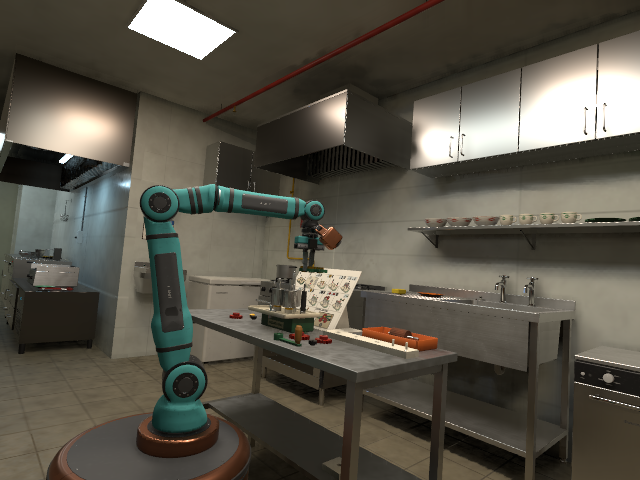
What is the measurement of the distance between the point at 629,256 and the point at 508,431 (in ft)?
3.966

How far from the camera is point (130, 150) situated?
395.8 centimetres

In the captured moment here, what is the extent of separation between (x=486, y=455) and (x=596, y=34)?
268.9 cm

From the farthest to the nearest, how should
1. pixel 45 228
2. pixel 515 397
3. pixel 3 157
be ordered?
pixel 45 228
pixel 3 157
pixel 515 397

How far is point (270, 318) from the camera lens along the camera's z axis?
1.634 m

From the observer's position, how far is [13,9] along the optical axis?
2.721 m

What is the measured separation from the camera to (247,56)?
311.2 cm

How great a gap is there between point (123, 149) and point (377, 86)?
8.532 ft

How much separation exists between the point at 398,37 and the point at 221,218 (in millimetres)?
2768

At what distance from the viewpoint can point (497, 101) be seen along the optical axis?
99.01 inches

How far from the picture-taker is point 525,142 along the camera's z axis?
235.8cm

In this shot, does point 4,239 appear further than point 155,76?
Yes

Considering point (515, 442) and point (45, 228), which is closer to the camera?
point (515, 442)

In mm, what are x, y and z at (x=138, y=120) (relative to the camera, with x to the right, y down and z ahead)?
(-1850, -1218, 3916)

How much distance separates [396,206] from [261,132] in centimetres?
145.2

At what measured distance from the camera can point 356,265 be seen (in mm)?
3713

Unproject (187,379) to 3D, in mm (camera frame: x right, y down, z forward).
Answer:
(-428, 451, 1241)

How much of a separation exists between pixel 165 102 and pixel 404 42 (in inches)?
103.21

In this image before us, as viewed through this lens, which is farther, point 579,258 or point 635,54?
point 579,258

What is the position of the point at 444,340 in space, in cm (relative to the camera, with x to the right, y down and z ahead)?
(74.7, 60.3, 230.5)

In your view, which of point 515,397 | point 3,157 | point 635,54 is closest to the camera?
point 635,54

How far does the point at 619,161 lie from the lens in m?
2.262

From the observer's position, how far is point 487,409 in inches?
99.37
